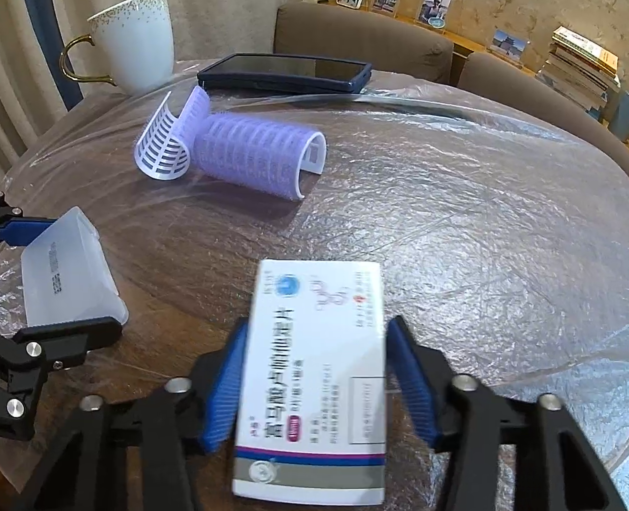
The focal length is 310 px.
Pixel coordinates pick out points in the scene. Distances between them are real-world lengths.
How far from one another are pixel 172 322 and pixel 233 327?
1.46 inches

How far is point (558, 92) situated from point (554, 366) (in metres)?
1.072

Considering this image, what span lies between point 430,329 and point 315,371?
55mm

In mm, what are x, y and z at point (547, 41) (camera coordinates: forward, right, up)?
(678, 812, 762)

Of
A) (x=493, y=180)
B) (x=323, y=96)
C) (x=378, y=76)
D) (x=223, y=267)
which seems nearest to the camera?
(x=223, y=267)

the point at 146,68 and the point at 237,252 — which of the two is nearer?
the point at 237,252

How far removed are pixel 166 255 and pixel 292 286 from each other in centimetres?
7.6

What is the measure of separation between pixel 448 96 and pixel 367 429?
0.281 metres

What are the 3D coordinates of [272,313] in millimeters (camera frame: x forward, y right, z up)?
(127, -17, -24)

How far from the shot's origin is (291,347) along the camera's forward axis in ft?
0.384

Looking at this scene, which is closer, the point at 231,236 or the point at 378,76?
the point at 231,236

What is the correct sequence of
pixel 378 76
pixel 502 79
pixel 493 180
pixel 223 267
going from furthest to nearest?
pixel 502 79 → pixel 378 76 → pixel 493 180 → pixel 223 267

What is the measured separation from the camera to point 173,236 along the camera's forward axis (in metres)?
0.165

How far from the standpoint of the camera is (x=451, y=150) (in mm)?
202

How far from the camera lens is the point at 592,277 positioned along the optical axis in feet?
0.451

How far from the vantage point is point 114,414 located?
0.214 ft

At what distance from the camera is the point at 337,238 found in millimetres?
160

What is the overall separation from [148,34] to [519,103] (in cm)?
96.6

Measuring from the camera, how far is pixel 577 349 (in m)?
0.114

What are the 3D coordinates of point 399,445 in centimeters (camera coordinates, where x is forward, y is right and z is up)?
(10.2, 3.3, -7.3)

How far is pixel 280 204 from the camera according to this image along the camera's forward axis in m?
0.175

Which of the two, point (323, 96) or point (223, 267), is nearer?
point (223, 267)

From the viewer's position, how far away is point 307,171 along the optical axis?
0.623 feet
